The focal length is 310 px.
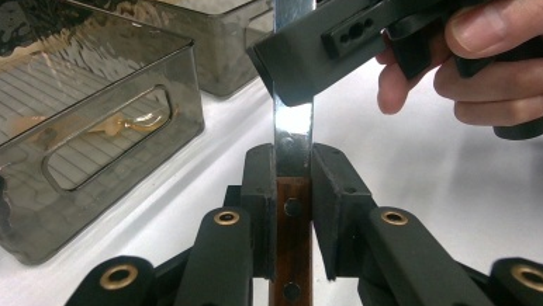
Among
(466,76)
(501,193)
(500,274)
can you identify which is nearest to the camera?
(500,274)

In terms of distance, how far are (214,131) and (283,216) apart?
17.5 cm

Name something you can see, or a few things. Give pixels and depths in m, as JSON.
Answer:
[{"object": "knife", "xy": [293, 193], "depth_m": 0.094}]

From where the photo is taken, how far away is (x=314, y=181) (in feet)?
0.305

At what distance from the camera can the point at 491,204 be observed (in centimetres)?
21.4

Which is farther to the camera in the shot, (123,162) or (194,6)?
(194,6)

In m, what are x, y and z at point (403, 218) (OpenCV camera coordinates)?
(0.030, 0.015, 0.071)

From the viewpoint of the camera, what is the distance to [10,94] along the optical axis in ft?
0.923

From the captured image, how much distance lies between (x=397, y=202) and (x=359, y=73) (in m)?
0.168

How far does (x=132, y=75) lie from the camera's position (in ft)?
0.561

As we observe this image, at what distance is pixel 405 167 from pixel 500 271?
7.42 inches

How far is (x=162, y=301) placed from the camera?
61 mm

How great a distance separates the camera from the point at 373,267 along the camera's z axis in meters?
0.070

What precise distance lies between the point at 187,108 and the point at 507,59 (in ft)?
0.634

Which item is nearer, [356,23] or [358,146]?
[356,23]

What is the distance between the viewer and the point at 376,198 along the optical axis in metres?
0.213

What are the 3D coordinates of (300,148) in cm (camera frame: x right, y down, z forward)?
(0.9, -0.2, 9.4)

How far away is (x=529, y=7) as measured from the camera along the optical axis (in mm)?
106
